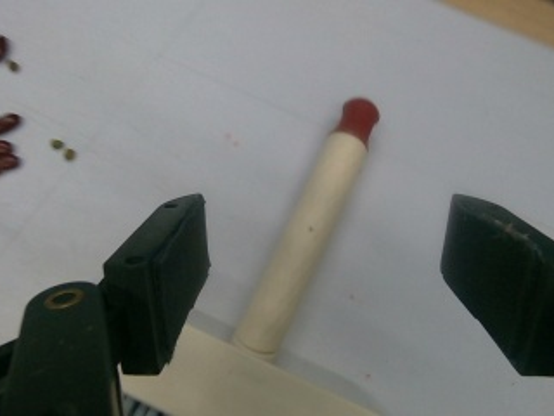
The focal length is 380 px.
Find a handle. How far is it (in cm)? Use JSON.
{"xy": [264, 325], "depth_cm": 16.8}
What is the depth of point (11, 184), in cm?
17.8
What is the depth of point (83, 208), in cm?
18.0
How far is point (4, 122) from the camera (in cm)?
18.8
